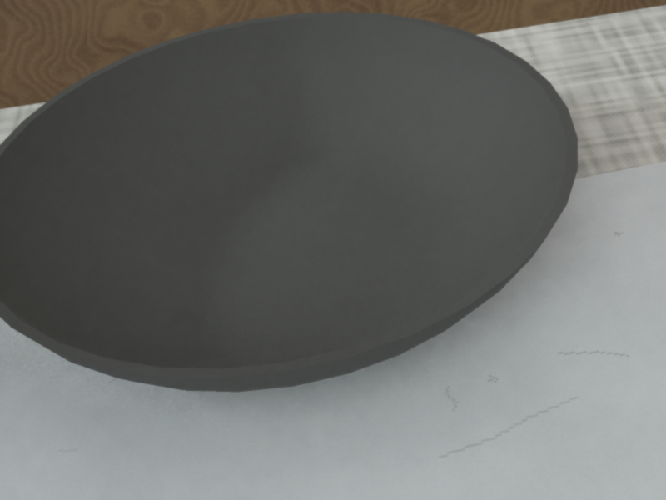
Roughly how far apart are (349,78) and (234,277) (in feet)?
0.29

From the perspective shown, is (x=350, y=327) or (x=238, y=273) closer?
(x=350, y=327)

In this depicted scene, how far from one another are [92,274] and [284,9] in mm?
435

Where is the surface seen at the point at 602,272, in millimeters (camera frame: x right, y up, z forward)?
(76, -6, 322)

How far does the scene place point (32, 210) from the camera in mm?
344

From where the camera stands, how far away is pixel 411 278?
12.78 inches

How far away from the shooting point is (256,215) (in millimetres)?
358

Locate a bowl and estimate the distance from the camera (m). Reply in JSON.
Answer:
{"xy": [278, 199], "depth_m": 0.363}

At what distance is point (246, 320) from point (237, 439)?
41mm

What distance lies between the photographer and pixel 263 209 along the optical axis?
360mm

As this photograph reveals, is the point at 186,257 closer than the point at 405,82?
Yes

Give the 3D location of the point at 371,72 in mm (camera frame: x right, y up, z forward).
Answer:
(13, 59, 383)

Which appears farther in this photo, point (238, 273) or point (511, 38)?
point (511, 38)

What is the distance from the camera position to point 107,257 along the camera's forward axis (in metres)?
0.35

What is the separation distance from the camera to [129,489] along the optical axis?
0.28 metres

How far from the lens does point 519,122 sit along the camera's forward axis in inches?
13.43

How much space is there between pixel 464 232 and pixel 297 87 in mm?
90

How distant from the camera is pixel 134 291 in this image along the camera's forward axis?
1.104ft
